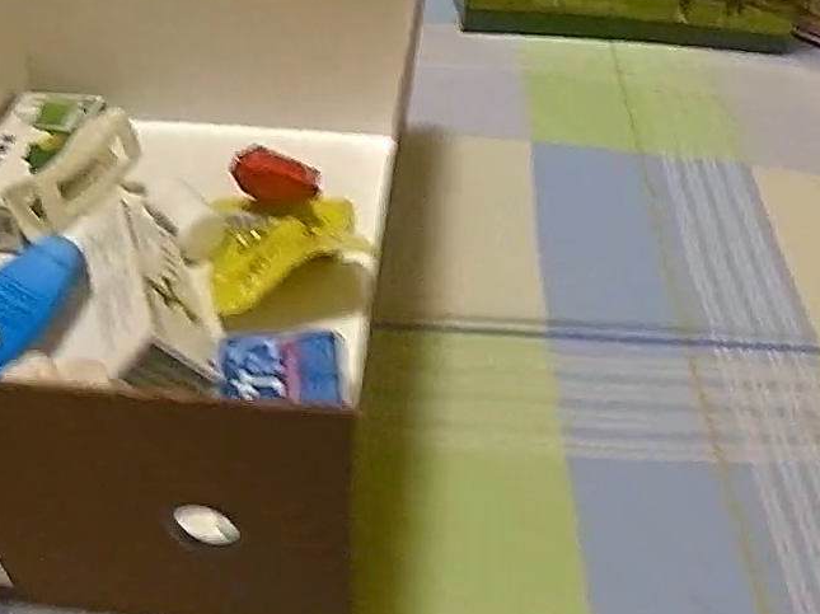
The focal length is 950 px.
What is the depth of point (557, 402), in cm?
40.4
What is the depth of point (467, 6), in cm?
61.9
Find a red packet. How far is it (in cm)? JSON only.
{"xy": [271, 172], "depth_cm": 44.5}
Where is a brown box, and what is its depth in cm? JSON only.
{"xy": [27, 504], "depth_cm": 26.1}
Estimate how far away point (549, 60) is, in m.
0.619
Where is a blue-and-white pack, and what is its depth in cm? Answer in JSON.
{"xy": [281, 365], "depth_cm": 35.4}
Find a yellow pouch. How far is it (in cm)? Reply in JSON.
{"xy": [267, 249], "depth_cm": 41.1}
